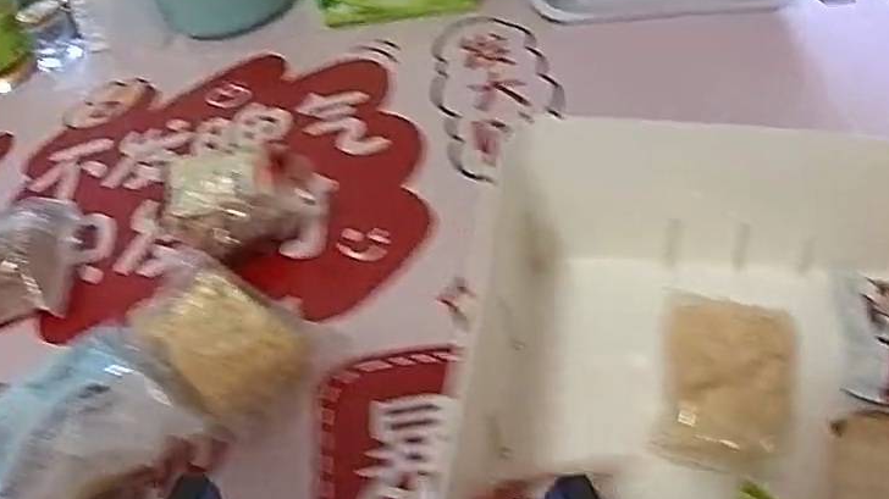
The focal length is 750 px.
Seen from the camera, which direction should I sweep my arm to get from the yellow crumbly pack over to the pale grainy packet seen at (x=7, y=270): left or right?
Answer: left
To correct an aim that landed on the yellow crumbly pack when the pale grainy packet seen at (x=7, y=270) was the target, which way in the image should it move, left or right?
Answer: left
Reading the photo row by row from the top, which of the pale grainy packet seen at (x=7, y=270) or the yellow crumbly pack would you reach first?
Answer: the pale grainy packet
